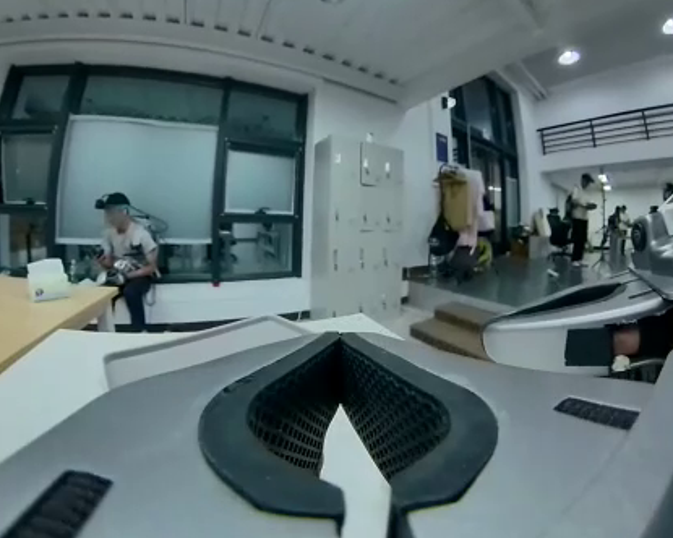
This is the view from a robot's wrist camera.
**How far away from the viewer does pixel (232,289) sit? A rough figure will do.**
2.4 m

**pixel (326,188) further from lens than pixel (519,159)
(yes/no)**
no

**which one closer to camera, pixel (308,117) or pixel (415,292)?**
pixel (308,117)

**distance pixel (401,73) and pixel (519,159)
A rough figure will do.**
4.7 m

**How far do you reckon pixel (260,49) is from pixel (308,117)? A rough figure will do.**
0.9 m

**Range to pixel (401,73)? A rough figure will do.**
2.3 m

